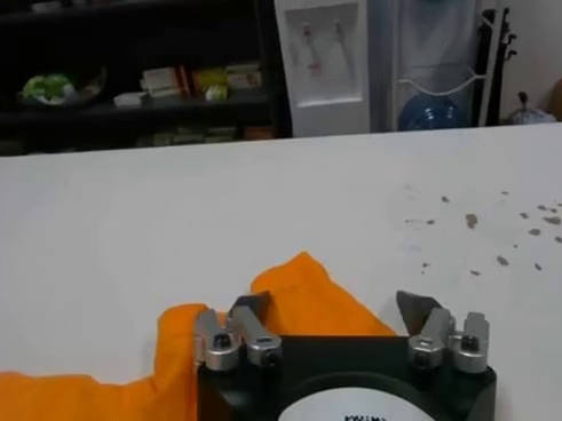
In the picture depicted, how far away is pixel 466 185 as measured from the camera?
0.284 meters

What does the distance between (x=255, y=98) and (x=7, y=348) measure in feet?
4.410

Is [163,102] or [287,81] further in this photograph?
[163,102]

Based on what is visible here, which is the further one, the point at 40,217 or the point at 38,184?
the point at 38,184

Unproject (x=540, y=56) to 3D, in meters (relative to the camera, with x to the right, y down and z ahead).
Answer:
(1.100, -0.653, 1.482)

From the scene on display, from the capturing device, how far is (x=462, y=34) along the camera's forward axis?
4.877 ft

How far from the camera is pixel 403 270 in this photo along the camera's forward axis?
0.229m

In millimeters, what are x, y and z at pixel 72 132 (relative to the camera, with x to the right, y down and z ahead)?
(-1042, -394, 1981)

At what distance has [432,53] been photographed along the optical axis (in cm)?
154.7

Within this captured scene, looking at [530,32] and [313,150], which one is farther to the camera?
[530,32]

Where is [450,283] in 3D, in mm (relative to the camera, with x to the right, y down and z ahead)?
(101, 43, 215)

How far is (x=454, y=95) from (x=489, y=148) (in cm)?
126.0

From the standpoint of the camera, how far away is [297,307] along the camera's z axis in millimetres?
241

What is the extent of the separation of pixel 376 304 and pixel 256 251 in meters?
0.093

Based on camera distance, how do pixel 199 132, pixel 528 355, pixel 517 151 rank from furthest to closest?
pixel 199 132 > pixel 517 151 > pixel 528 355

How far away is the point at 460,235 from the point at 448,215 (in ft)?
0.072

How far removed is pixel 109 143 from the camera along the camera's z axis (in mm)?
1984

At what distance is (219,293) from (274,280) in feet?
0.120

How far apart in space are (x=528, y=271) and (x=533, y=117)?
1.488 m

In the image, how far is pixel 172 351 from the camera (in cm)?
19.5

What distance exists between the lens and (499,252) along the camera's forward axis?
22.6 centimetres

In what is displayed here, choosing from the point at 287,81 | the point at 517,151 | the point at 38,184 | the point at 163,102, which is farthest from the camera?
the point at 163,102

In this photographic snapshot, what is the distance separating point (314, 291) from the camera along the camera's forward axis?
0.792 ft
